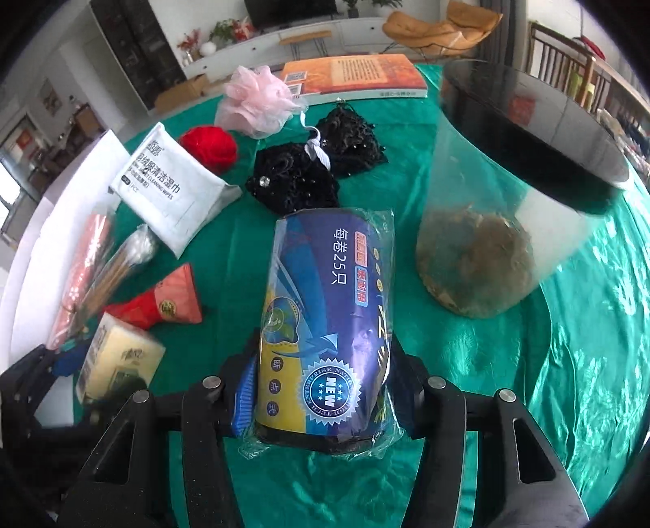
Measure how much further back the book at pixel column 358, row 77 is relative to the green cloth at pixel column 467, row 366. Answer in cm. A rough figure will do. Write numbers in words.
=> fourteen centimetres
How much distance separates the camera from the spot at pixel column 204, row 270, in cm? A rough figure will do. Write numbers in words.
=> seventeen centimetres
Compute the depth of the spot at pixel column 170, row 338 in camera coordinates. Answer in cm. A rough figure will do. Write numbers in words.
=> fifteen centimetres
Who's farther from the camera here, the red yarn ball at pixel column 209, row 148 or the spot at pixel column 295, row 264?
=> the red yarn ball at pixel column 209, row 148
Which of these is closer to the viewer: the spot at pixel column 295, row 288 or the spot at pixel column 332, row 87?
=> the spot at pixel column 295, row 288
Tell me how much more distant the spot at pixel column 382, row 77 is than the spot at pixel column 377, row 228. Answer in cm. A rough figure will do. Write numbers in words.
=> fourteen centimetres
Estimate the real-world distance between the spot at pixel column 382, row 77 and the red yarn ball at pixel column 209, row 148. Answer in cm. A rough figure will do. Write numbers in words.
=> twenty-two centimetres
